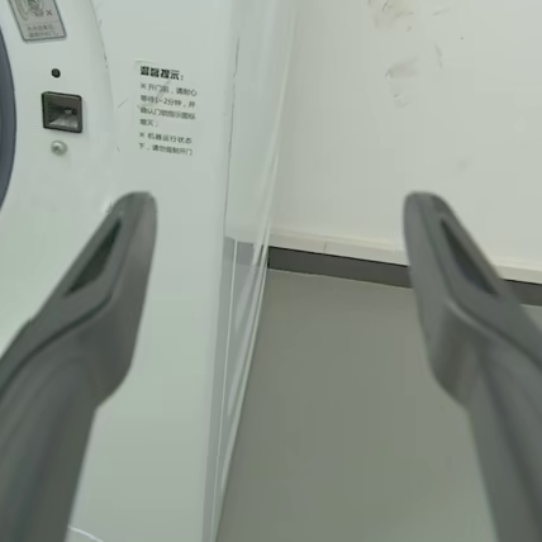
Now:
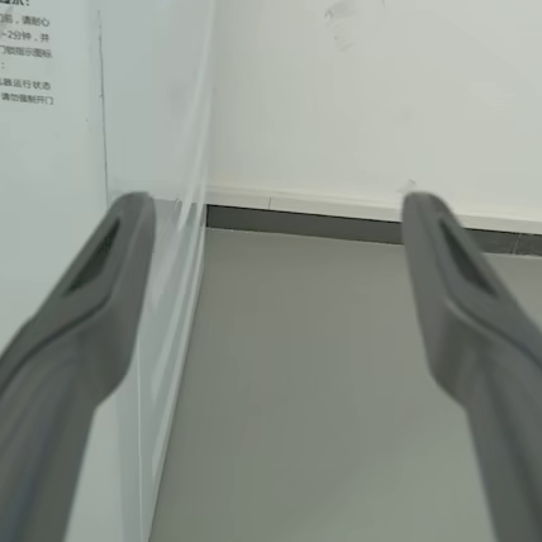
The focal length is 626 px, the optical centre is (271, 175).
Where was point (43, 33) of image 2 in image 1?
[191, 101]
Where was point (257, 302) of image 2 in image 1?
[313, 340]
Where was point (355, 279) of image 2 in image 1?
[406, 324]
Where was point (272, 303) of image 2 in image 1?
[327, 342]
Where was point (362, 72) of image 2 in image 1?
[419, 128]
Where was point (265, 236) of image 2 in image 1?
[320, 278]
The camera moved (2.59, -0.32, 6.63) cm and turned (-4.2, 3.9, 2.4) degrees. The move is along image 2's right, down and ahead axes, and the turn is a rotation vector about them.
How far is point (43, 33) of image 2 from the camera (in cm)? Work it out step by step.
Match in image 1: (191, 101)
Lens distortion: small
With the camera's turn undone = (191, 101) rotated by (4.2, -3.9, -2.4) degrees = (142, 57)
Shift in x = 142 - 43 = 99 px
Pixels from centre = 142 - 271 = -129 px
Depth = (focal length * move right - pixels from centre * move ahead) / shift = (626 * 2.59 - (-129) * 6.63) / 99 = (1621.34 - (-855.27)) / 99 = 2476.61 / 99 = 25.0 cm
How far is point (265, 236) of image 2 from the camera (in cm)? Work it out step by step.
Match in image 1: (320, 278)
Lens distortion: small
With the camera's turn undone = (320, 278) rotated by (4.2, -3.9, -2.4) degrees = (280, 230)
Shift in x = 280 - 265 = 15 px
Pixels from centre = 280 - 271 = 9 px
Depth = (focal length * move right - pixels from centre * move ahead) / shift = (626 * 2.59 - 9 * 6.63) / 15 = (1621.34 - 59.67) / 15 = 1561.67 / 15 = 104.1 cm
